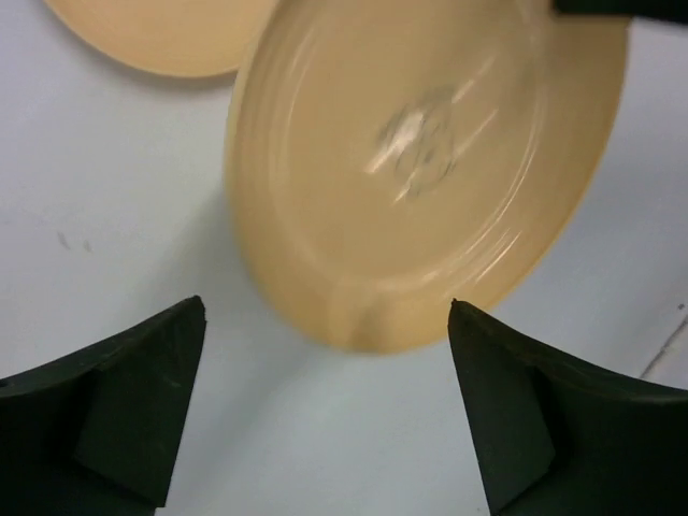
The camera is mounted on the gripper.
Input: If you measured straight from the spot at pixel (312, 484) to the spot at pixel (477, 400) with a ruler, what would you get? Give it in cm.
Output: About 29.4 cm, straight-line.
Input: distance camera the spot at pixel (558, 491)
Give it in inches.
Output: It's about 3.0 in away.
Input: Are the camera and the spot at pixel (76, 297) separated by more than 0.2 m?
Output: Yep.
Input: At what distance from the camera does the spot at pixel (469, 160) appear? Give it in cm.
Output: It's 21.5 cm away.
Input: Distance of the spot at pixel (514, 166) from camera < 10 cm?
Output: Nope.
